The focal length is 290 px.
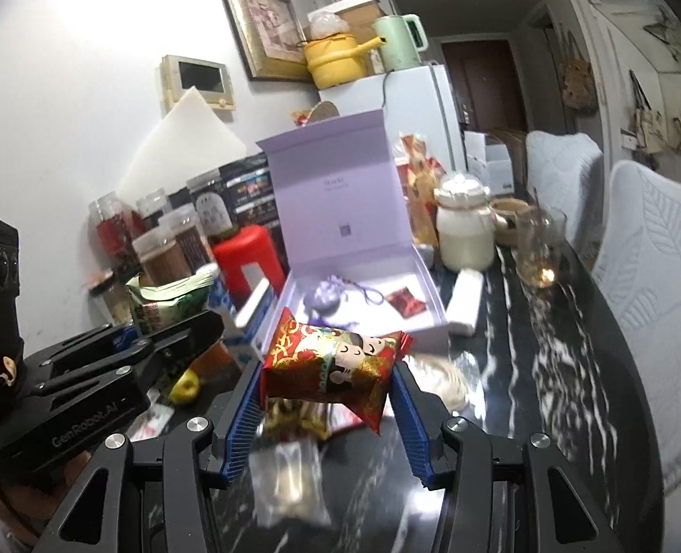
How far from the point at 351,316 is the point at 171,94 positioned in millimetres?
610

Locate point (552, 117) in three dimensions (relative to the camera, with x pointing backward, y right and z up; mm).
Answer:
(-2200, 2305, 1742)

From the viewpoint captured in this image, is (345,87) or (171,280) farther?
(345,87)

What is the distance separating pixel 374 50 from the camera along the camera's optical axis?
3.281 feet

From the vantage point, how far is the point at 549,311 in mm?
337

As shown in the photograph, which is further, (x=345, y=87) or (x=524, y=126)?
(x=524, y=126)

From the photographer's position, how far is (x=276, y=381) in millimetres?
108

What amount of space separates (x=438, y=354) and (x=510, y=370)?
0.297 ft

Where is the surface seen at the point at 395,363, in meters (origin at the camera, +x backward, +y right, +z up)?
(-0.111, 0.022, -0.034)

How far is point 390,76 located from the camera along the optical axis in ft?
2.959

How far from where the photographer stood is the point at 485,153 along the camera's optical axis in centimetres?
73.3

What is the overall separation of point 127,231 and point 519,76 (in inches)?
159.45

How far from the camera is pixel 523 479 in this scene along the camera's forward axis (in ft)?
0.182

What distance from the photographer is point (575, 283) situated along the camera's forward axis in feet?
1.199

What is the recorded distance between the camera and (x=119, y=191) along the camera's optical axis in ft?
1.306

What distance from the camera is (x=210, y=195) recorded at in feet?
1.334

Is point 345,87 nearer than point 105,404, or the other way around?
point 105,404

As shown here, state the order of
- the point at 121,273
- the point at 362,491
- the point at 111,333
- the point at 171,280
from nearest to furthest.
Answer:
the point at 111,333 → the point at 362,491 → the point at 171,280 → the point at 121,273

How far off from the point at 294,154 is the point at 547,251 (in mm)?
452

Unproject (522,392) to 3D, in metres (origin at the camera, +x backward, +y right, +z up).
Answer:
(-0.252, 0.196, -0.121)

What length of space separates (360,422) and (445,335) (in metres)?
0.131

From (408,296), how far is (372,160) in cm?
24.3

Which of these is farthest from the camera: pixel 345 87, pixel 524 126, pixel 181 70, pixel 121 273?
pixel 524 126
